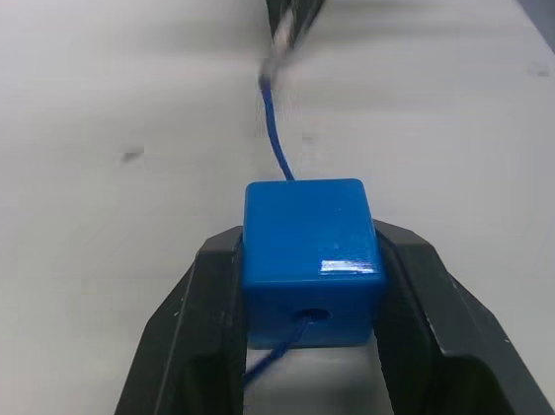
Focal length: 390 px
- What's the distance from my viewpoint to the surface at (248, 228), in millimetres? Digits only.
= 83
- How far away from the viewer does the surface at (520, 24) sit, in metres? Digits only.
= 0.170
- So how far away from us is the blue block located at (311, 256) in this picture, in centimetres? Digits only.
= 7.7
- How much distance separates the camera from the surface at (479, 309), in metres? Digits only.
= 0.064
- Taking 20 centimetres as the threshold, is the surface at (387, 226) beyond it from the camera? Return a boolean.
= false
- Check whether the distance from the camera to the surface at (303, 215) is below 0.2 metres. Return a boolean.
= true
